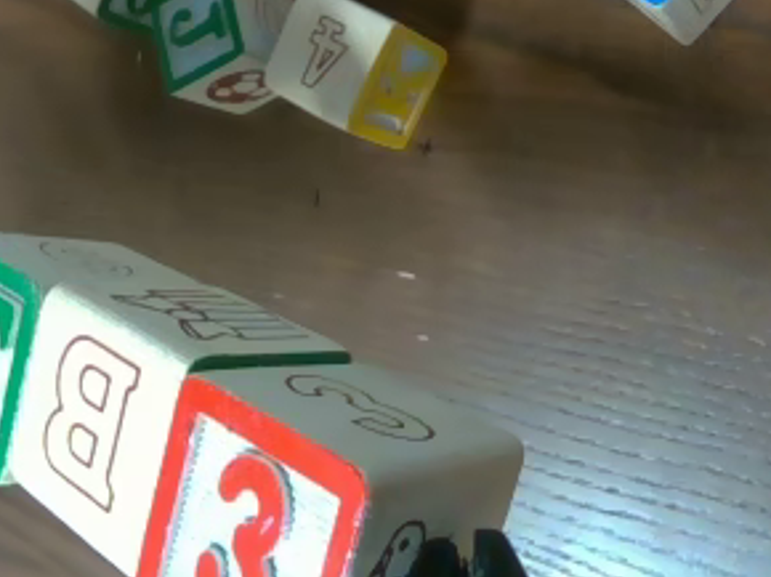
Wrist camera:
To grasp the pale cube located at (x=357, y=67), what opening width is needed? Reply in plain English.
From the image, the width of the pale cube located at (x=357, y=67) is estimated at 0.028 m.
wondering how long the pale cube located at (x=357, y=67) is
Reply in plain English.
Based on the photo, the length of the pale cube located at (x=357, y=67) is estimated at 0.041 m.
Give me the depth of the pale cube located at (x=357, y=67). Reply in plain English.
As far as I can tell, the pale cube located at (x=357, y=67) is 0.210 m from the camera.
